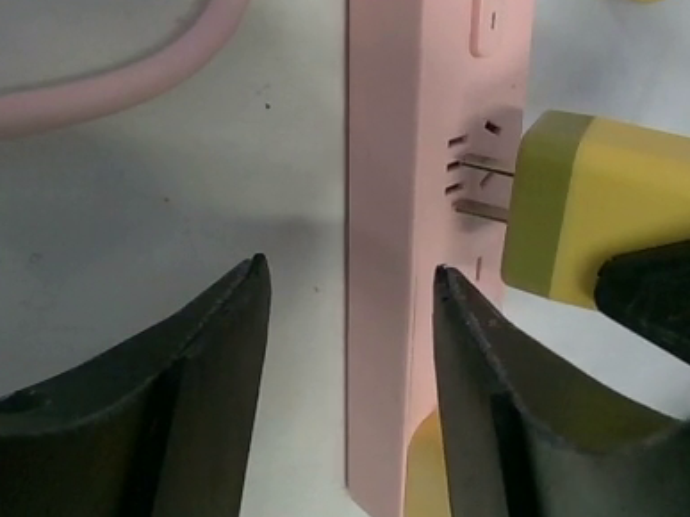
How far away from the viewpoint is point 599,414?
7.4 cm

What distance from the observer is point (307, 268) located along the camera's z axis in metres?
0.190

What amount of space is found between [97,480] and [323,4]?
0.418ft

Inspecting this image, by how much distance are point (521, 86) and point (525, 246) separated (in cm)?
4.4

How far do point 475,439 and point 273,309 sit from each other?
0.107 m

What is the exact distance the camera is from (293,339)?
0.643 ft

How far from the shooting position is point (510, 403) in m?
0.078

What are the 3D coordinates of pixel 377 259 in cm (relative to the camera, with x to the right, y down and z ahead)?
(0.9, 0.0, 18.8)

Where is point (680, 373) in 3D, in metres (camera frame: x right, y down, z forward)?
(0.224, 0.077, 0.462)

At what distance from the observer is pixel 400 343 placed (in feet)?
0.635

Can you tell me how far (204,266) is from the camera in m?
0.166

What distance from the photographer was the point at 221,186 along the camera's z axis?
161 mm

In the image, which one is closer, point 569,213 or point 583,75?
point 569,213

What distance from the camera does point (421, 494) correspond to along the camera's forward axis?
21.2cm

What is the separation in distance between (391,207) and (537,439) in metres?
0.120

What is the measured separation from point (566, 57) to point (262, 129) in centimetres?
13.0

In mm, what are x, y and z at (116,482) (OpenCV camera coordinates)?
(-21, 20, 67)

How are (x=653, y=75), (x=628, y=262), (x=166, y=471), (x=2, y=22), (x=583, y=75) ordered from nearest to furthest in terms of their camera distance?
(x=166, y=471) → (x=2, y=22) → (x=628, y=262) → (x=583, y=75) → (x=653, y=75)

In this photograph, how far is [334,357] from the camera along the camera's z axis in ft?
0.693

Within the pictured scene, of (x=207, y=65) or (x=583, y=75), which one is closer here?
(x=207, y=65)

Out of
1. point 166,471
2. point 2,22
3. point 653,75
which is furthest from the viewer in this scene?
point 653,75

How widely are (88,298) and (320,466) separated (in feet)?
0.347

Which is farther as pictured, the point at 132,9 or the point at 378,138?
the point at 378,138
